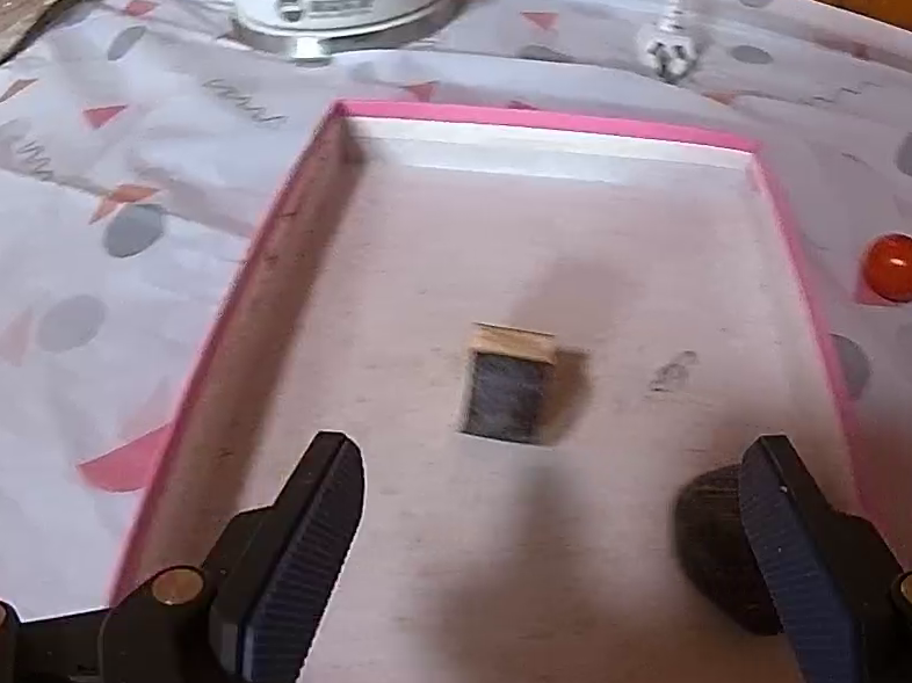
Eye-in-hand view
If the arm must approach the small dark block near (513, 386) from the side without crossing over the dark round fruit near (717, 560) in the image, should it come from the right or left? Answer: Left
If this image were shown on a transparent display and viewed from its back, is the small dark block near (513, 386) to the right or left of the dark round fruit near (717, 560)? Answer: Right
